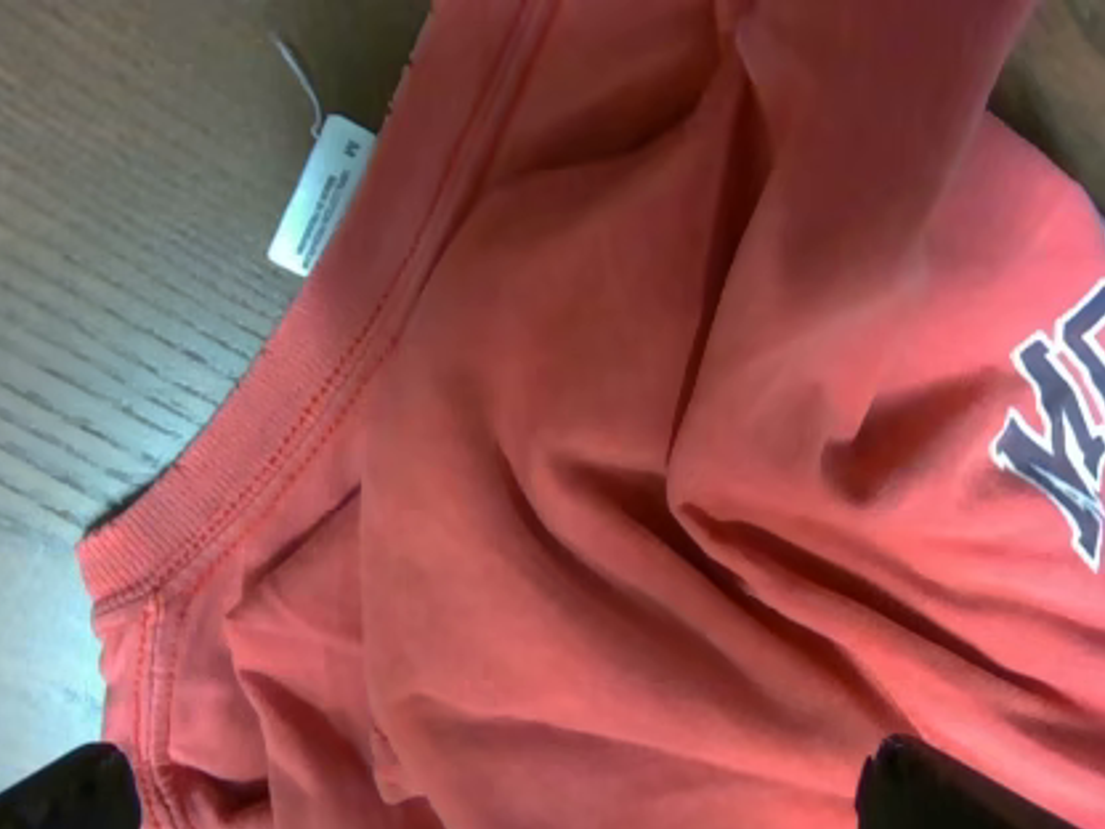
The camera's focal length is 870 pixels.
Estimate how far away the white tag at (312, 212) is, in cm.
17.4
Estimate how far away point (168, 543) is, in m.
0.194
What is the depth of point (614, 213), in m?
0.172
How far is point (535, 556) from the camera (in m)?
0.183
